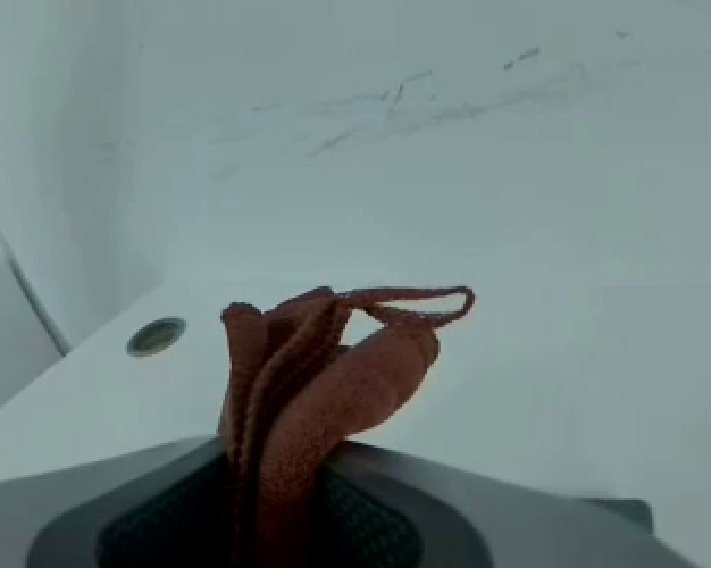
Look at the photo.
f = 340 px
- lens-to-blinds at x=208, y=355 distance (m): blinds not found
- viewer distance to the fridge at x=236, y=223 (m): no fridge visible
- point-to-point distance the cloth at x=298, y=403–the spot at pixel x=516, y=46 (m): 0.247
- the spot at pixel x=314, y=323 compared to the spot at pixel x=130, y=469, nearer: spot at pixel x=130, y=469
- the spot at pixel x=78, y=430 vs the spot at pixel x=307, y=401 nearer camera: spot at pixel x=307, y=401
